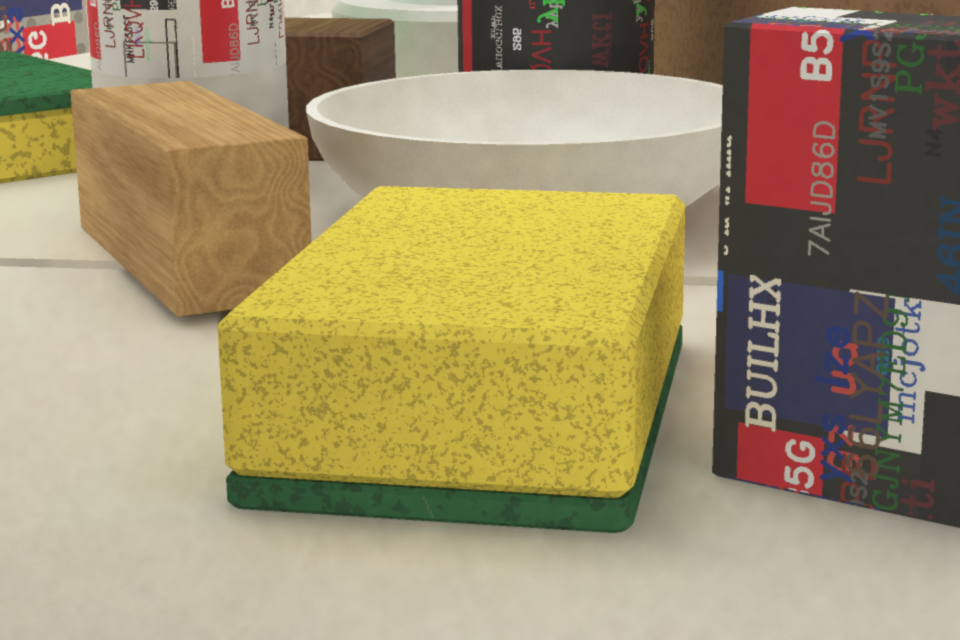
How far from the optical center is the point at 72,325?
0.420 m

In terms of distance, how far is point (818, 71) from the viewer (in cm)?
29.0

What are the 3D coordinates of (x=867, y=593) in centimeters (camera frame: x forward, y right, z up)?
(27.3, 6.0, -4.3)

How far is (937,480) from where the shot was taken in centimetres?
29.6

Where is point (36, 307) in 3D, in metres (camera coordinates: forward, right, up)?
(0.436, -0.110, 0.003)

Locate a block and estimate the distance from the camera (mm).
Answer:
[190, 191], 411 mm

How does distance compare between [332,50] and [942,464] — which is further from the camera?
[332,50]

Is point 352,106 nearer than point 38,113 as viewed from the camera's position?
Yes

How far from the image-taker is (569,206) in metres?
0.378

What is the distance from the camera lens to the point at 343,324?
296 mm

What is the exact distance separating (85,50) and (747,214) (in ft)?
2.448

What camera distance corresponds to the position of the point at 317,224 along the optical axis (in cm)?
50.9

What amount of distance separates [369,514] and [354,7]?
47.3 cm

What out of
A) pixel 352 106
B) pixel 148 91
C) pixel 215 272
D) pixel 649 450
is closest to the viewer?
pixel 649 450

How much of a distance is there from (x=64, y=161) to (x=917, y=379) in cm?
36.0

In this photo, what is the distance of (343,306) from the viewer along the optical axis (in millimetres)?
305

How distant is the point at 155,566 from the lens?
28.6cm

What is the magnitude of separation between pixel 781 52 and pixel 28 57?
42.4 centimetres

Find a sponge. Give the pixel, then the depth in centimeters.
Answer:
[460, 360], 29.2 centimeters
